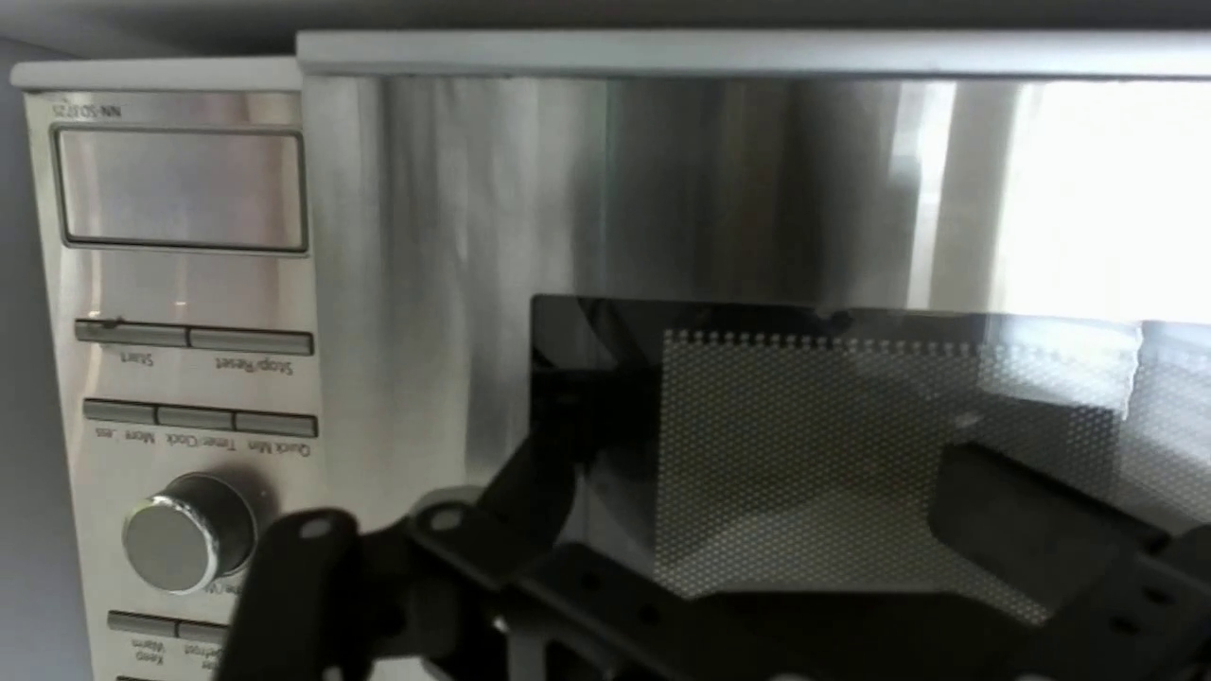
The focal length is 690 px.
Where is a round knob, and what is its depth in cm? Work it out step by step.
Pixel: (169, 545)
Edges: (161, 492), (217, 576)
Apparent size = sqrt((217 - 161)^2 + (576 - 492)^2) = 101 px
Real size: about 2.6 cm
Distance from the camera = focal length * real size / apparent size = 690 * 2.6 / 101 = 17.8 cm
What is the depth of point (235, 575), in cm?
19.7
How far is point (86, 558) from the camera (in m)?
0.205
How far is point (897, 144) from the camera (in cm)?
14.6
